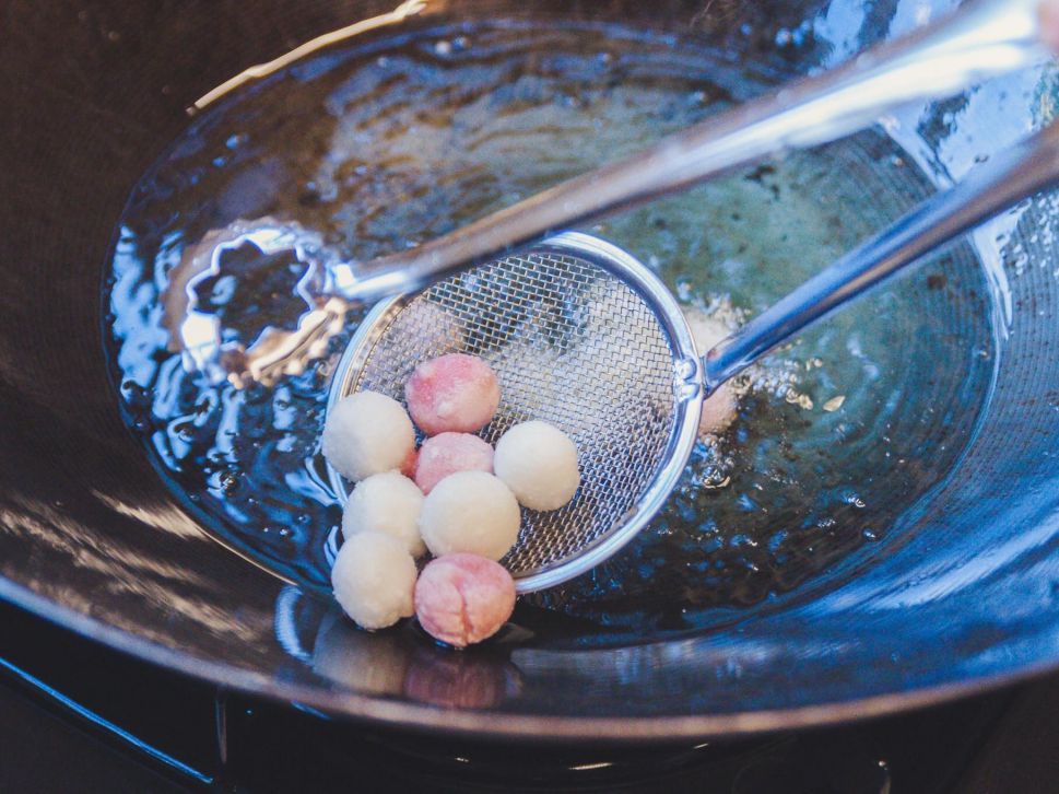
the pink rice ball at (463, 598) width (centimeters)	2.6
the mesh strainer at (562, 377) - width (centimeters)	11.2
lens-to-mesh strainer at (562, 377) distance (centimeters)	43.1
